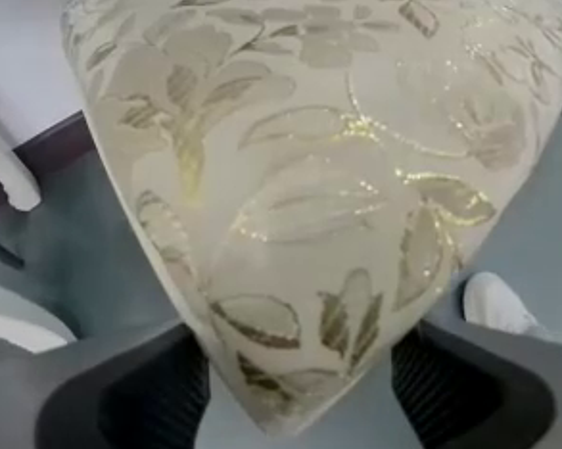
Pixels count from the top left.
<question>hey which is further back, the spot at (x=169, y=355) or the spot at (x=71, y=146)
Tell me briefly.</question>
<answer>The spot at (x=71, y=146), by depth.</answer>
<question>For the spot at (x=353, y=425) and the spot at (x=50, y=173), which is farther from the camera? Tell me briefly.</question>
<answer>That's the spot at (x=50, y=173).</answer>
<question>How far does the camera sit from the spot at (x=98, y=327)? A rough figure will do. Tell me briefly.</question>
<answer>Depth: 40 centimeters.</answer>
